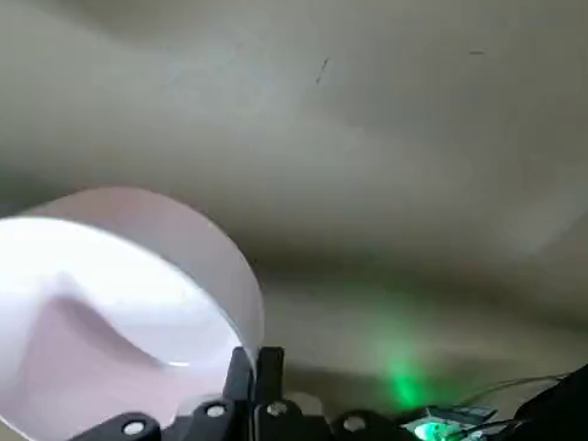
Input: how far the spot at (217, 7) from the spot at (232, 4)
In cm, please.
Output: Just about 0.9 cm.
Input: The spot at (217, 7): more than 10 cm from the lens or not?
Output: Yes
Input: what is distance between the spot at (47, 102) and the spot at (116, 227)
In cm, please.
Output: Close to 20.3 cm.
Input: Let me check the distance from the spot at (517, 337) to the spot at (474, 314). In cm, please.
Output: 11.1 cm or so.
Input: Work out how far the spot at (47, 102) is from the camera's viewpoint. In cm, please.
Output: Somewhere near 28.6 cm.
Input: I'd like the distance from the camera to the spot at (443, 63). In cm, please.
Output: 31.4 cm, roughly.
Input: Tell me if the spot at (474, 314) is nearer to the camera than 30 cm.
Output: No
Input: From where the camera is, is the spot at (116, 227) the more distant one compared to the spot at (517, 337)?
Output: No
